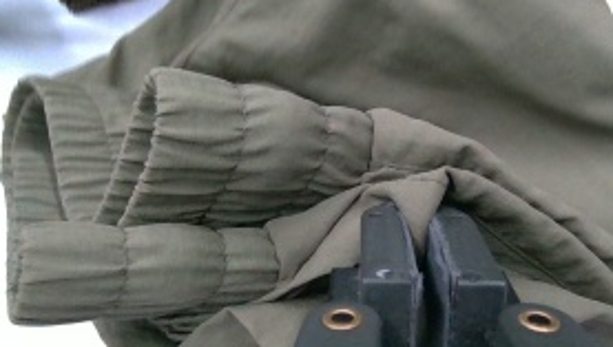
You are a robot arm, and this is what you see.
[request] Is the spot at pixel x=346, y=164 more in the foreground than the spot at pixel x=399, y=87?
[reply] Yes.
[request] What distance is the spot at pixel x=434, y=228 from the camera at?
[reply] 9.2cm.
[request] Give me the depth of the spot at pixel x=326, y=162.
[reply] 11.8cm.
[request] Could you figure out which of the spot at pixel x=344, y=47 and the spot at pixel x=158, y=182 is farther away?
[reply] The spot at pixel x=344, y=47.
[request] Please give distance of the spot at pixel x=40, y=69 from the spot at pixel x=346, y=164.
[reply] 27.3cm.
